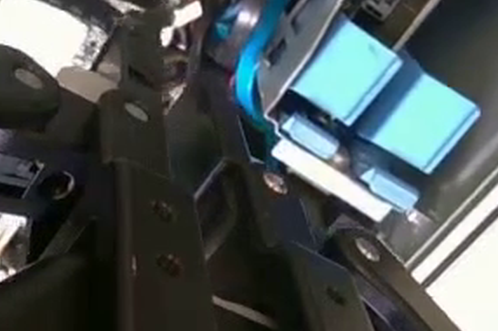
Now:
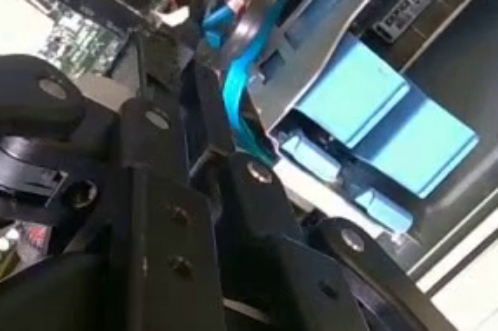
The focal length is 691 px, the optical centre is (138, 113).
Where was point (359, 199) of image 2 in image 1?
[363, 176]
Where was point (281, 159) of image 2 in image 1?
[281, 139]
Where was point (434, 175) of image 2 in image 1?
[438, 149]
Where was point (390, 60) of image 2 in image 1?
[382, 37]
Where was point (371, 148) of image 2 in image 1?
[372, 126]
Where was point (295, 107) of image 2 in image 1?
[290, 87]
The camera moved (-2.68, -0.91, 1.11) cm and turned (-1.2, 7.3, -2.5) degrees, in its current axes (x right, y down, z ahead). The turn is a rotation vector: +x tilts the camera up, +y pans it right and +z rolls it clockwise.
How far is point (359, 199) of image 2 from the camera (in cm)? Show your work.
Same point in image 1: (363, 176)
Lens distortion: small
Without the rotation = (363, 176) rotated by (1.2, -7.3, 2.5) degrees = (266, 167)
Disparity in x = 266 - 359 = -93 px
Pixels from centre = 266 - 138 = 128 px
Depth = (focal length × move right - pixels from centre × move ahead) / disparity = (691 × (-2.68) - 128 × 1.11) / (-93) = (-1851.88 - 142.08) / (-93) = -1993.96 / (-93) = 21.4 cm
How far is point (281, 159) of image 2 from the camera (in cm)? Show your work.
Same point in image 1: (281, 139)
Lens distortion: small
Without the rotation = (281, 139) rotated by (1.2, -7.3, 2.5) degrees = (190, 128)
Disparity in x = 190 - 281 = -91 px
Pixels from centre = 190 - 138 = 52 px
Depth = (focal length × move right - pixels from centre × move ahead) / disparity = (691 × (-2.68) - 52 × 1.11) / (-91) = (-1851.88 - 57.72) / (-91) = -1909.6 / (-91) = 21.0 cm
